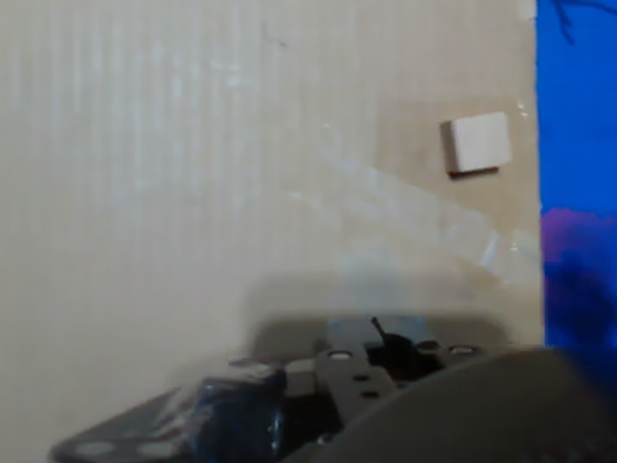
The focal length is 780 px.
Operator: Can you estimate how wide the block actually is? Spell it out.
Robot: two centimetres
